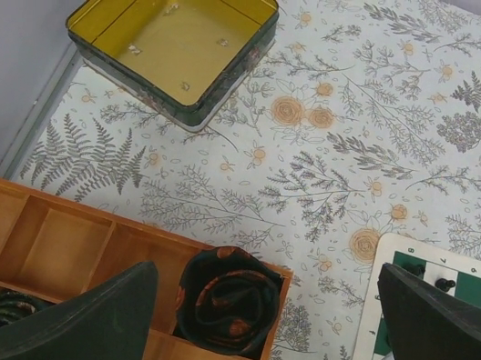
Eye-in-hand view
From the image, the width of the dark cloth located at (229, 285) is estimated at 9 centimeters.
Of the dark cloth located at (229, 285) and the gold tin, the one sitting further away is the gold tin.
